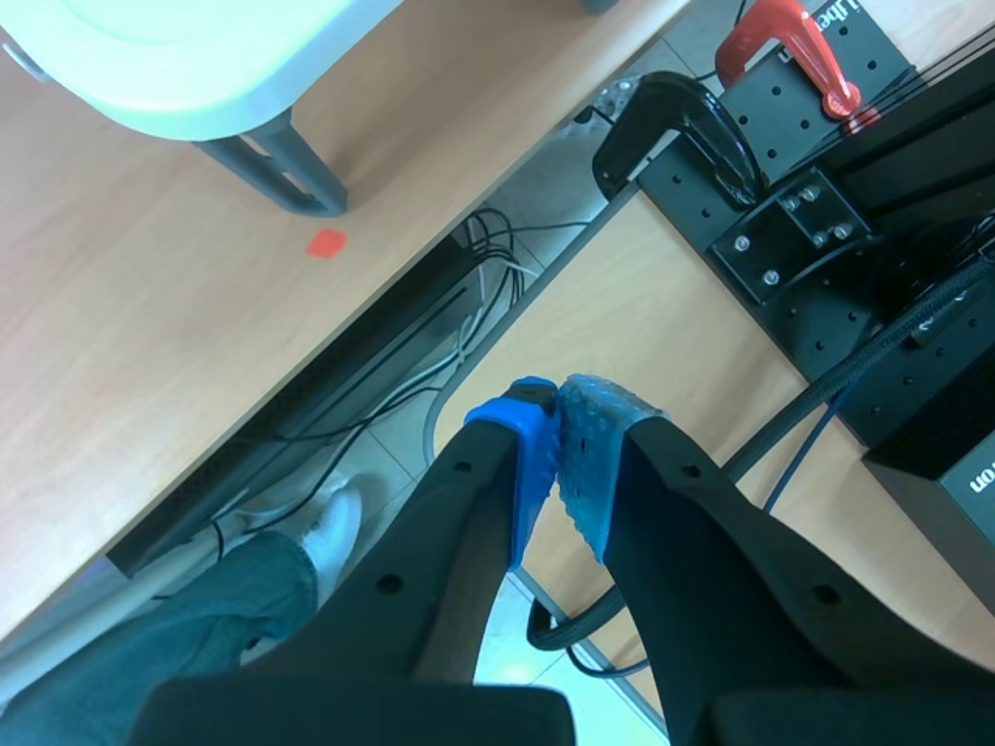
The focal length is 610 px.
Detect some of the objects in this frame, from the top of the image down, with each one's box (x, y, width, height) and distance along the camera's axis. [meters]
red clamp: [715, 0, 146, 120], 0.394 m
black metal mounting plate: [639, 0, 272, 250], 0.410 m
white plastic folding stool: [0, 0, 403, 216], 0.213 m
black clamp: [594, 71, 171, 137], 0.409 m
black metal mounting plate: [707, 168, 164, 135], 0.399 m
red square sticker: [306, 228, 41, 32], 0.436 m
black power supply box: [864, 348, 131, 266], 0.365 m

